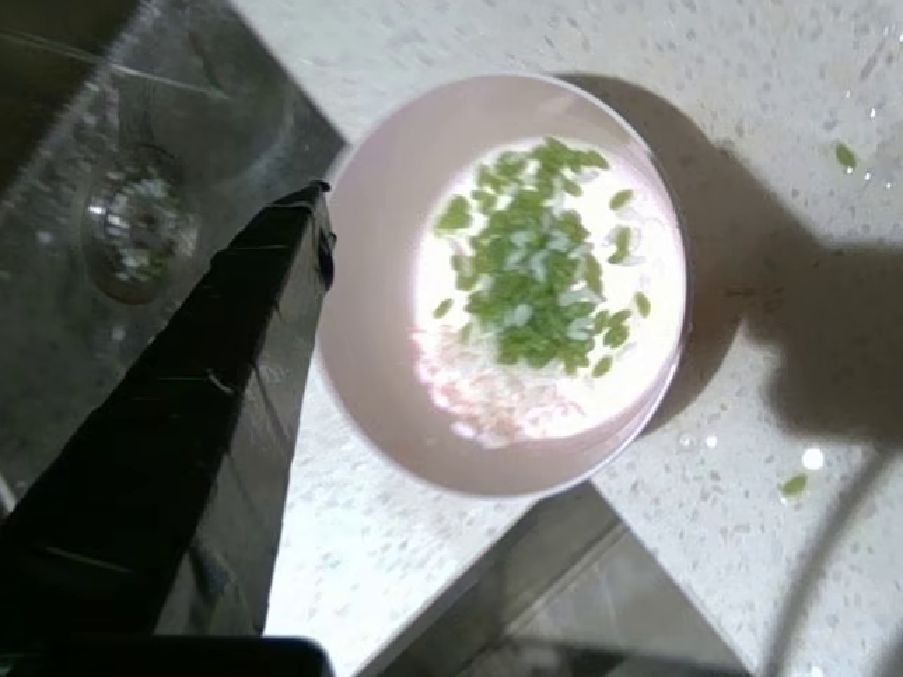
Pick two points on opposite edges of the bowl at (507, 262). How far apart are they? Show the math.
True size ≈ 13.2 cm
Opposite edges: (488, 497), (523, 76)
Size in pixels = √((523 − 488)² + (497 − 76)²) = 422 px
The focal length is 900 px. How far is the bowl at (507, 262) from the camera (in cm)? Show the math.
Distance from the camera = focal length × true size / size in pixels = 900 × 13.2 / 422 = 28.2 cm
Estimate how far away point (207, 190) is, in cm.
60.0
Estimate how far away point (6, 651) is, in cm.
6.1
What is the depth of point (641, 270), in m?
0.283
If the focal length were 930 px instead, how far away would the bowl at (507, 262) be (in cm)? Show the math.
Distance from the camera = focal length × true size / size in pixels = 930 × 13.2 / 422 = 29.1 cm
